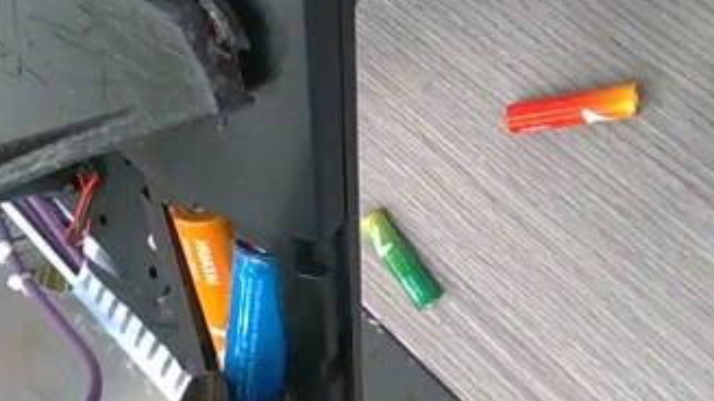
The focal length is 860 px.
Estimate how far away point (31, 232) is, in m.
0.48
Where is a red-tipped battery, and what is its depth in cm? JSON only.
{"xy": [606, 103], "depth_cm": 26.4}
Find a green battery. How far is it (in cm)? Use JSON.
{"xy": [403, 264], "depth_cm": 32.8}
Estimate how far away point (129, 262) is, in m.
0.43
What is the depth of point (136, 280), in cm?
43.2
